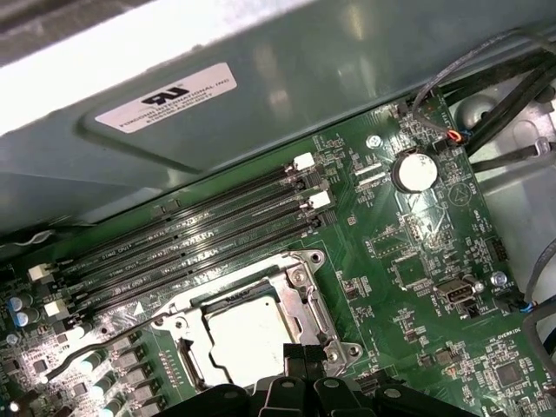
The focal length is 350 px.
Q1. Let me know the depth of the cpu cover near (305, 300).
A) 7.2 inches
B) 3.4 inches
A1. A

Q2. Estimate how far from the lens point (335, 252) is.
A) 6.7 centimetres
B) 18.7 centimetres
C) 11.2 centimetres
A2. B

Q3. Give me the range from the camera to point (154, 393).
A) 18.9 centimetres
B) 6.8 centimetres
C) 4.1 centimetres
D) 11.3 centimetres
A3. A

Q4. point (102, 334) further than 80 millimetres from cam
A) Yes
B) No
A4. A

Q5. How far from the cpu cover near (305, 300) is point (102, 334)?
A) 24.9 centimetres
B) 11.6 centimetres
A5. B

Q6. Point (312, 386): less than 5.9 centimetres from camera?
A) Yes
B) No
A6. B

